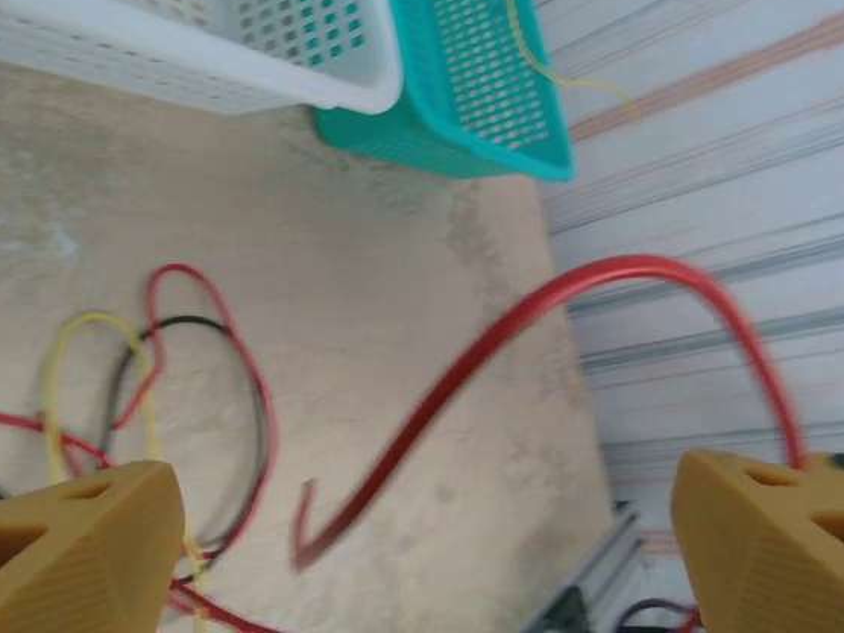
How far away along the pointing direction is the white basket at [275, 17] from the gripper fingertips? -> Approximately 0.315 m.
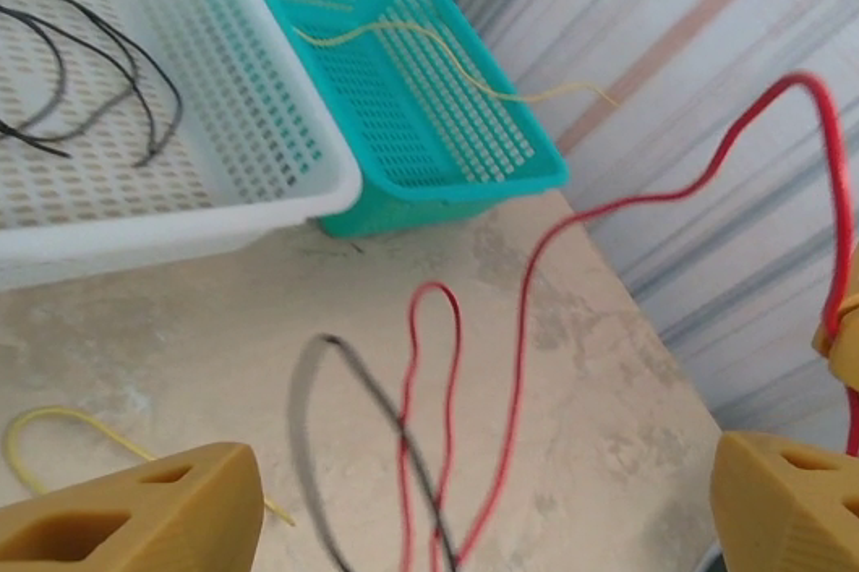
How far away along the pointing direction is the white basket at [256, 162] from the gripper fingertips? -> Approximately 0.360 m.
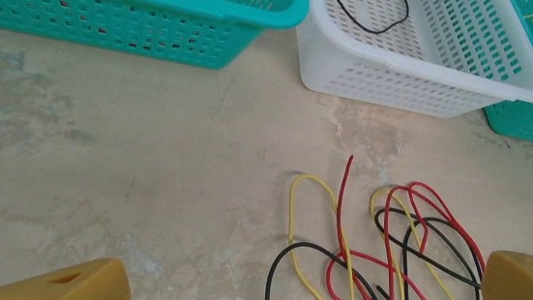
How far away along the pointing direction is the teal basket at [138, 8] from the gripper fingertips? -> Approximately 0.188 m.
